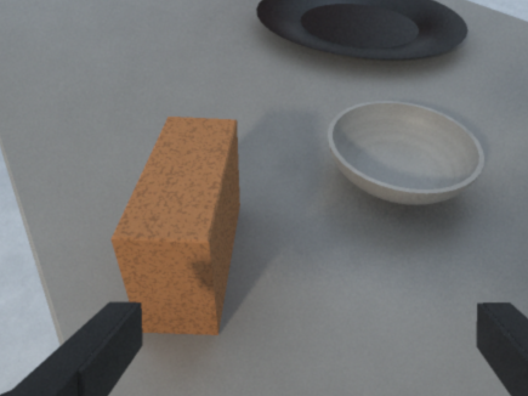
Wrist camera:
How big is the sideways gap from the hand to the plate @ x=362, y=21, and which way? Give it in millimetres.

Approximately 63 mm right.

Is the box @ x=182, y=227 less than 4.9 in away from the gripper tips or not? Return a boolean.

true

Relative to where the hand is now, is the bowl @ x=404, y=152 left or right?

My answer: right.

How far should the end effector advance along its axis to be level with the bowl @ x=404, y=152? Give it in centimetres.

Still 18.0 cm.

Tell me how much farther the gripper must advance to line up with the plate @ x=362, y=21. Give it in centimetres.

About 39.2 cm along the axis.

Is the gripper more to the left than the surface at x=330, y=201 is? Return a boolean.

true

